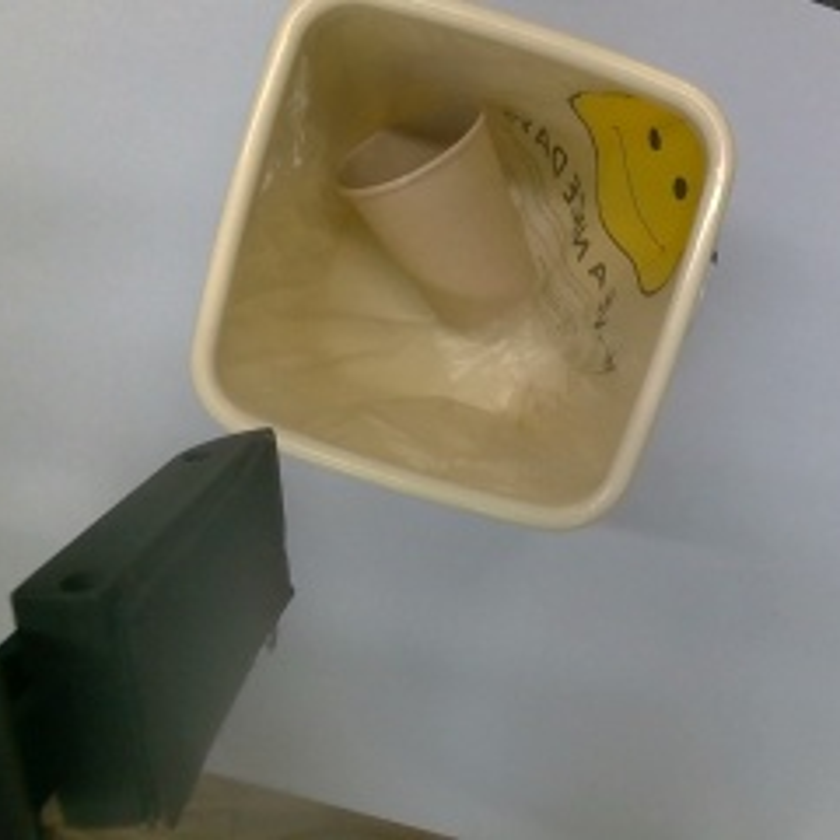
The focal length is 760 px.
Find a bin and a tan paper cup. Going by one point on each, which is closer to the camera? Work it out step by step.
Bin: at (327, 348), depth ≈ 37.1 cm
Tan paper cup: at (442, 218), depth ≈ 33.4 cm
Comparison: 33.4 < 37.1
Closer to the camera: tan paper cup
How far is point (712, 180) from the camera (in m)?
0.243
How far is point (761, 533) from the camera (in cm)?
41.6
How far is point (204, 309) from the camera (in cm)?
25.2
